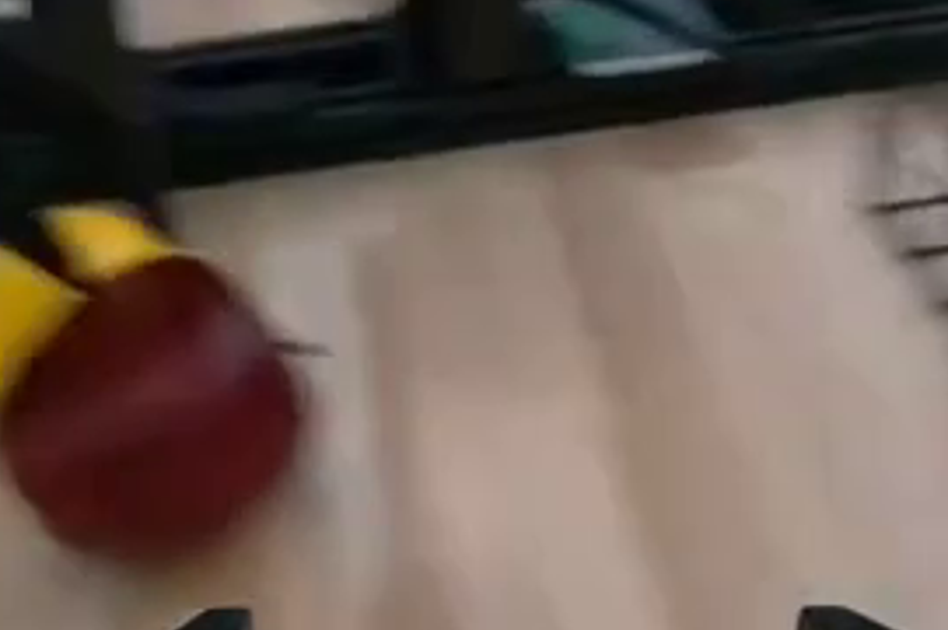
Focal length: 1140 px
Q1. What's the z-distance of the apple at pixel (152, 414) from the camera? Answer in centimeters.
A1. The depth is 26.4 centimeters.

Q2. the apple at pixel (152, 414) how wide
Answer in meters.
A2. About 0.070 meters, judging by the image.

